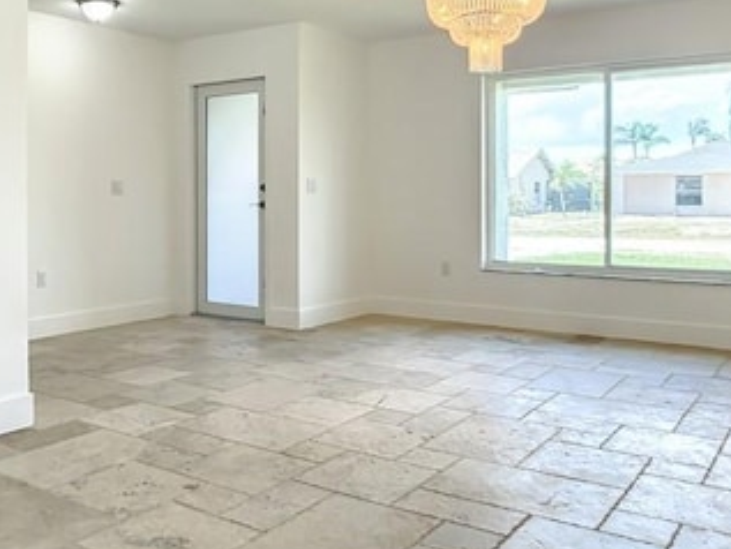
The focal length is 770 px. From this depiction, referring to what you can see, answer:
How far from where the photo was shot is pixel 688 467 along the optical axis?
3.36 m

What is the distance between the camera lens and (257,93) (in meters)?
6.19

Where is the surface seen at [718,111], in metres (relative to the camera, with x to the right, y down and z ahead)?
(2.43, -1.16, 5.71)

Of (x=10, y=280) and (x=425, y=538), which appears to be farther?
(x=10, y=280)

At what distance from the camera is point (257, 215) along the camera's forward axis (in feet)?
20.9

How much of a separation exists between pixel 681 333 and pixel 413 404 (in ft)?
8.88

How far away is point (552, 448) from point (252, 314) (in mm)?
3430

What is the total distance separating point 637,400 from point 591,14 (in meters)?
3.02

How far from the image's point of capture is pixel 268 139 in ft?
20.1

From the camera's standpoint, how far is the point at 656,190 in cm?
595

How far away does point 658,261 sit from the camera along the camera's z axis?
6.02 metres

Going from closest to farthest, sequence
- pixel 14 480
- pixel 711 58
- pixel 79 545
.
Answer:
1. pixel 79 545
2. pixel 14 480
3. pixel 711 58

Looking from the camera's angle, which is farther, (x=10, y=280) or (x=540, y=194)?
(x=540, y=194)

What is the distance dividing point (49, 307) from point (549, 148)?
410cm

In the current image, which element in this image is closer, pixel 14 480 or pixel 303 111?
pixel 14 480

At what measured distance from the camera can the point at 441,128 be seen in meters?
6.59

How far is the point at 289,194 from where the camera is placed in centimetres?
606

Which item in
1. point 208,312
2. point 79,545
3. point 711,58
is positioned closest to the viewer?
point 79,545

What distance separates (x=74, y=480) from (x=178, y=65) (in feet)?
14.8

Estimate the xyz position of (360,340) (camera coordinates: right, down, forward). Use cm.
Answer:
(-6, 46, 577)

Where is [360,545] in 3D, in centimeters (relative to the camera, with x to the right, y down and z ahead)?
(-3, 81, 248)

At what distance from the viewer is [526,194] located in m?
6.47

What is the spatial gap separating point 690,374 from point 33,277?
4.40m
